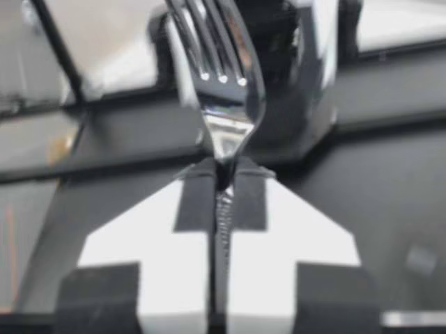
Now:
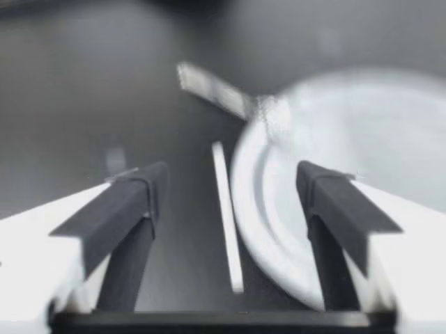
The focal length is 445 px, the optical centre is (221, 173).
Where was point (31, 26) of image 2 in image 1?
[106, 192]
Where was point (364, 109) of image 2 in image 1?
out of view
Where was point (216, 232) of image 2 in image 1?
out of view
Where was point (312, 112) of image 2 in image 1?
out of view
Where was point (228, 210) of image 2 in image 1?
out of view
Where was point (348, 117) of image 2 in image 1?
out of view
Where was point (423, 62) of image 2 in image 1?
out of view
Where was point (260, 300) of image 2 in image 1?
out of view
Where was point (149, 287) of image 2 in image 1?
out of view
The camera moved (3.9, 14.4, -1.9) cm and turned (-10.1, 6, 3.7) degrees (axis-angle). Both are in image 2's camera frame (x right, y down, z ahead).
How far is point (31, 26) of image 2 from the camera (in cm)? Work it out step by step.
Same point in image 1: (106, 192)
Lens distortion: small
With the camera's turn undone = (106, 192) rotated by (10.1, -6, -3.7) degrees = (53, 122)
Parallax in y = 122 - 26 = 96 px
Pixels from centre = 122 - 173 = -51 px
Depth = (focal length * move down - pixels from centre * move ahead) / parallax = (445 * 14.4 - (-51) * (-1.9)) / 96 = (6408 - 96.9) / 96 = 6311.1 / 96 = 65.7 cm
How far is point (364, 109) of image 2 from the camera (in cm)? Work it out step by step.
Same point in image 1: out of view, so can't triangulate
Estimated depth ≈ 46.5 cm
